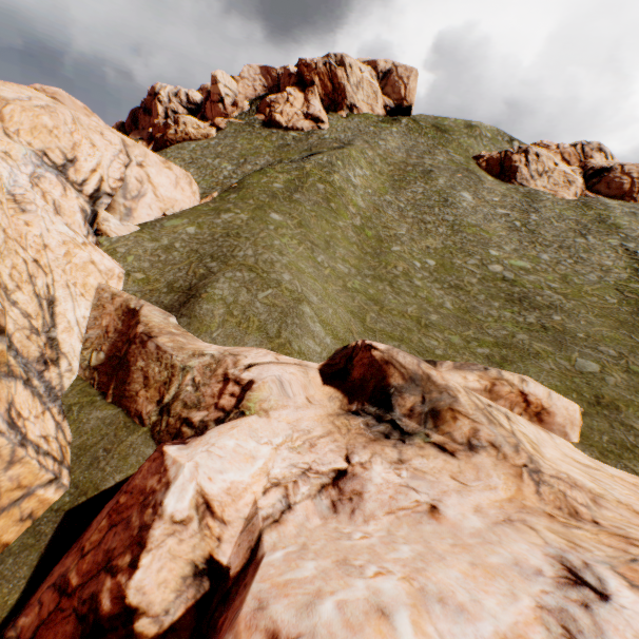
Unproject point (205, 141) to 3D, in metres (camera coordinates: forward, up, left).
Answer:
(58.49, 30.57, 19.76)

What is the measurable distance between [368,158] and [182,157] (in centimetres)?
2889

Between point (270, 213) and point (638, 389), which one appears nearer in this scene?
point (638, 389)

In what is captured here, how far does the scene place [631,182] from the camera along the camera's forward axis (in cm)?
4729

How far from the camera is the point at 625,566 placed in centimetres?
676

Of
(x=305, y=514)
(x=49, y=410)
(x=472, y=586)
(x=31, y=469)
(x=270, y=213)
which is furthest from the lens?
(x=270, y=213)

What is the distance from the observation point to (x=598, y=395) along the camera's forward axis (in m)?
17.7

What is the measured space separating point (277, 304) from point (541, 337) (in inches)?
681

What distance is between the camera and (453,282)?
28.7 m

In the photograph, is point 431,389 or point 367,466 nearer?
point 367,466

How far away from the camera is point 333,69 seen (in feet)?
220

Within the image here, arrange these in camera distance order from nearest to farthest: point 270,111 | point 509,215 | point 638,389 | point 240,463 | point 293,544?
point 293,544, point 240,463, point 638,389, point 509,215, point 270,111

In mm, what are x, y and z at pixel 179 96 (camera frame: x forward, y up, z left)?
(74875, 49074, 30834)

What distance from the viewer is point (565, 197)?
47456 mm

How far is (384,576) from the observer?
5795 millimetres

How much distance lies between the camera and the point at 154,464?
30.8 ft

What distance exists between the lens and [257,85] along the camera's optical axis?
73.6 meters

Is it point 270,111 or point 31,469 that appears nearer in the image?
point 31,469

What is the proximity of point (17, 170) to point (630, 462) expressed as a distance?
105ft

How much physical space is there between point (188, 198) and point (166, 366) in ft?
77.8

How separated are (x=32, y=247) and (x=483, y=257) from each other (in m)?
33.3

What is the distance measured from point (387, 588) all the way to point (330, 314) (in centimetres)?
1621

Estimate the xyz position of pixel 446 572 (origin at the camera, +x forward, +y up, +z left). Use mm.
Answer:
(5972, -4514, -2266)
